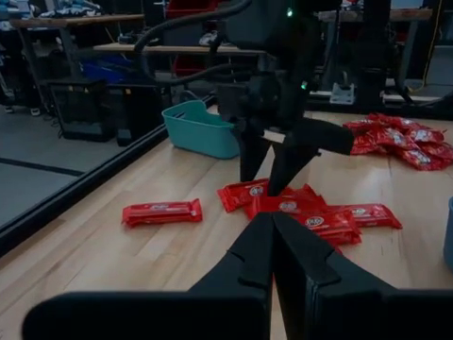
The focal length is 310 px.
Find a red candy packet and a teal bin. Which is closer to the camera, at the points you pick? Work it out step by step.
Red candy packet: pixel (164, 212), depth ≈ 35.1 cm
Teal bin: pixel (200, 133), depth ≈ 48.5 cm
Comparison: 35.1 < 48.5
Answer: red candy packet
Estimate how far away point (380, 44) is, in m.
0.579
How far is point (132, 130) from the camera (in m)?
2.523
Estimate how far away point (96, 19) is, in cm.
309.2
